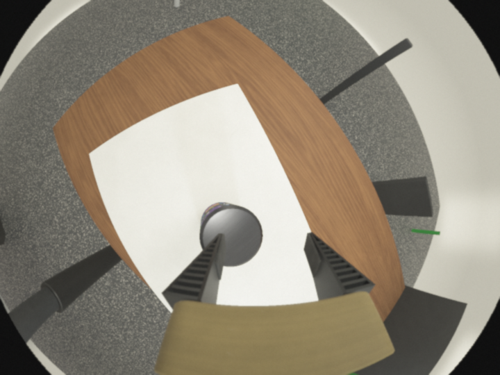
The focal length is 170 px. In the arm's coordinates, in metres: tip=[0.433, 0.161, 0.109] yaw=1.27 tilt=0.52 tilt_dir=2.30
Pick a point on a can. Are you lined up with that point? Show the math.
Can: at (235, 230)
Going straight down, the gripper lands at: (245, 228)
Offset right in the image ≈ -0.012 m
Offset up in the image ≈ -0.003 m
Image right, in the arm's axes = (cos(yaw), sin(yaw)) = (cos(1.27), sin(1.27)) = (0.296, 0.955)
Image up, in the arm's axes = (-sin(yaw), cos(yaw)) = (-0.955, 0.296)
Move = offset right × image right + offset up × image up = -0.012 × (0.296, 0.955) + (-0.003) × (-0.955, 0.296) = (-0.001, -0.012) m
New position = tip + move = (0.433, 0.161) + (-0.001, -0.012) = (0.432, 0.149) m
Distance to move = √((-0.001)² + (-0.012)²) = 0.012 m
Lined up (within 0.02 m)? 0.012 < 0.02, so yes
